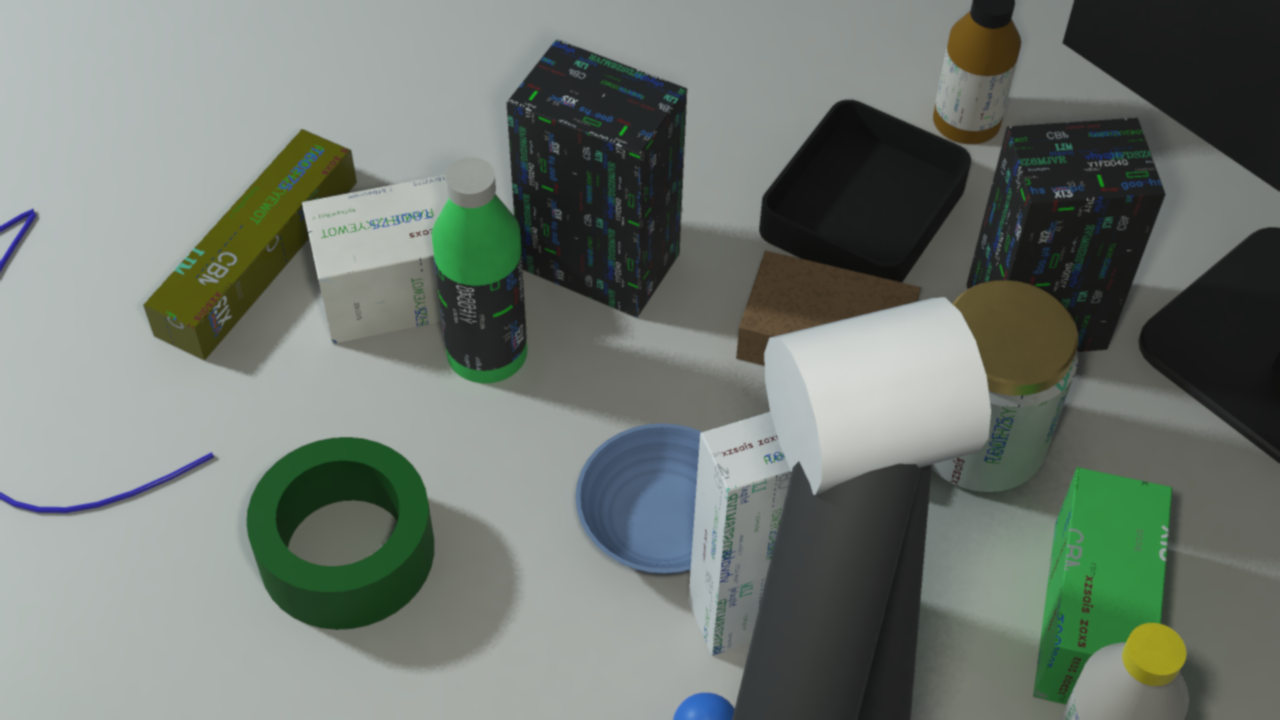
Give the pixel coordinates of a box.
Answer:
(248,246)

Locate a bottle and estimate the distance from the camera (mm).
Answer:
(977, 73), 1298 mm

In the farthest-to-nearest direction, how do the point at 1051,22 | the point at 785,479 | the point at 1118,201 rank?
the point at 1051,22 → the point at 1118,201 → the point at 785,479

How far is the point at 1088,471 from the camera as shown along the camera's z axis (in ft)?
3.618

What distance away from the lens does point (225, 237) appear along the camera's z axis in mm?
1246

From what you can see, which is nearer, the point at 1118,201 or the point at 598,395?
the point at 1118,201

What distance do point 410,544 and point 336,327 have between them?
0.663 ft

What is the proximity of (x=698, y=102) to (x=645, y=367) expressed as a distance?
256 millimetres

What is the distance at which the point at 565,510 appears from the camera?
1.162 meters

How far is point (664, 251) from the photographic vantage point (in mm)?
1251

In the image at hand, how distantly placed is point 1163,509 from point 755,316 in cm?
29.5

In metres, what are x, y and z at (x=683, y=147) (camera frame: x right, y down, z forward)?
(0.029, -0.142, 1.196)

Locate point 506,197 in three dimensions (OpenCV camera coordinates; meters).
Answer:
(-0.098, -0.120, 1.320)

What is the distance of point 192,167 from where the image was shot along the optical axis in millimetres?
1334

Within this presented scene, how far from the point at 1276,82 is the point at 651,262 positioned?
420 millimetres

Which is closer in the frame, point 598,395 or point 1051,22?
point 598,395

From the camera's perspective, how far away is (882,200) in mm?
1319

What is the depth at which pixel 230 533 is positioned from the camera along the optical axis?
1148mm

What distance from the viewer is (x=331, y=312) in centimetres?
121.1
